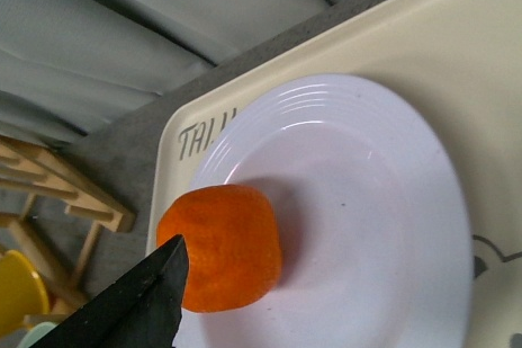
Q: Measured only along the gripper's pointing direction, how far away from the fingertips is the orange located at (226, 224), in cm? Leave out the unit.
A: 11.6
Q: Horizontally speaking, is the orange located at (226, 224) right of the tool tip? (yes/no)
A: No.
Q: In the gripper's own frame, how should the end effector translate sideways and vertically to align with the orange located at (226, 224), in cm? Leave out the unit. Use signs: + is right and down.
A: -6.3, 9.1
